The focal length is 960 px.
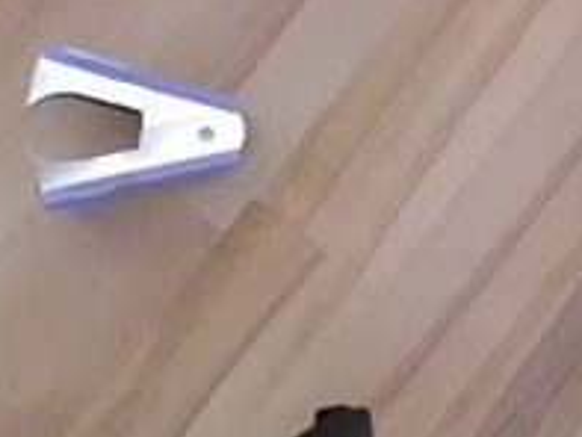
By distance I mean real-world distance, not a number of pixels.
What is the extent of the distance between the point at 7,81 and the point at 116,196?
0.043 m

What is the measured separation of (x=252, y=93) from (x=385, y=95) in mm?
38

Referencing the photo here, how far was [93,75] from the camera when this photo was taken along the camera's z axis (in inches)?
10.72

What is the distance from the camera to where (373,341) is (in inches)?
10.94

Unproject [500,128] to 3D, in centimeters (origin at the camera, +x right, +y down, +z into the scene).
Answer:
(6.3, -2.7, 28.4)

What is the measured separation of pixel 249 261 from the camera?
0.924ft

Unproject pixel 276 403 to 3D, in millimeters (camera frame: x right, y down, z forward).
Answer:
(-3, 53, 277)

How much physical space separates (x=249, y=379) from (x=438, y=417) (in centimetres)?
5.5

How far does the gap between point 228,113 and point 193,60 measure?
0.024 metres

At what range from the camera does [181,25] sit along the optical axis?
29.1cm

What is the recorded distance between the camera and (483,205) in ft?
0.924

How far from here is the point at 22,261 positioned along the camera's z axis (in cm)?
28.4

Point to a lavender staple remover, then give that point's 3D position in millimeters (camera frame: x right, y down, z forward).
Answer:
[190,131], at (-25, -23, 273)

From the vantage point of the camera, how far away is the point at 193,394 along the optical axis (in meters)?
0.278

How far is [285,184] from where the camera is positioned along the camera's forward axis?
0.284m
